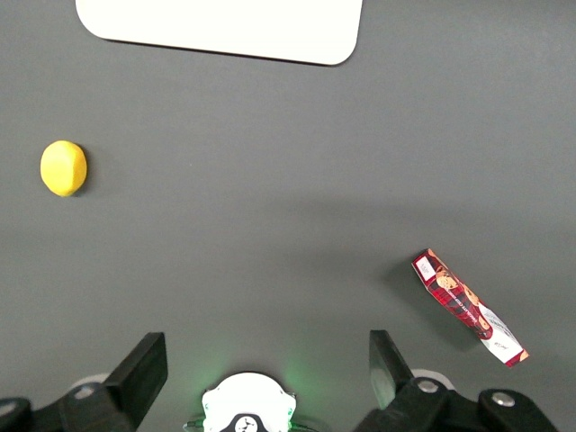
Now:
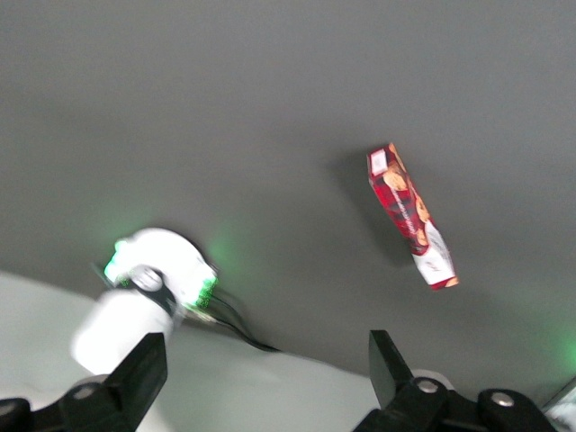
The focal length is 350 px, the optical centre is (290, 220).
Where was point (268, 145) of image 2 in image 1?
[326, 274]
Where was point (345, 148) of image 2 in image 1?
[390, 261]
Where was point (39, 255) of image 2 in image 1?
hidden
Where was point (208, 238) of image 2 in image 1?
[285, 367]
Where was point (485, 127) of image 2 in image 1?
[500, 218]
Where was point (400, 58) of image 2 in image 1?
[417, 186]
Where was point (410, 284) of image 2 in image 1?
[482, 365]
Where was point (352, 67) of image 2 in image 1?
[382, 201]
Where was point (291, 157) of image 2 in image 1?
[347, 279]
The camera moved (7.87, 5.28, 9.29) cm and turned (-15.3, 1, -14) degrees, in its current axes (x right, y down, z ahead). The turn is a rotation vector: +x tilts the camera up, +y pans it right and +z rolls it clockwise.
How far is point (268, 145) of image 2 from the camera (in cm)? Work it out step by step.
Match in image 1: (326, 274)
Lens distortion: small
With the camera's turn undone = (326, 274) rotated by (15.3, -1, 14) degrees = (317, 187)
Disparity in x = 317 - 268 = 49 px
Pixels from centre = 317 - 290 = 27 px
Depth = (focal length * move right - pixels from centre * move ahead) / disparity = (350 * 7.87 - 27 * 9.29) / 49 = (2754.5 - 250.83) / 49 = 2503.67 / 49 = 51.1 cm
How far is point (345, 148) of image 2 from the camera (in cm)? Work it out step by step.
Match in image 1: (390, 261)
Lens distortion: small
With the camera's turn undone = (390, 261) rotated by (15.3, -1, 14) degrees = (382, 190)
Disparity in y = 190 - 148 = 42 px
Pixels from centre = 190 - 220 = -30 px
Depth = (focal length * move down - pixels from centre * move ahead) / disparity = (350 * 5.28 - (-30) * 9.29) / 42 = (1848 - (-278.7)) / 42 = 2126.7 / 42 = 50.6 cm
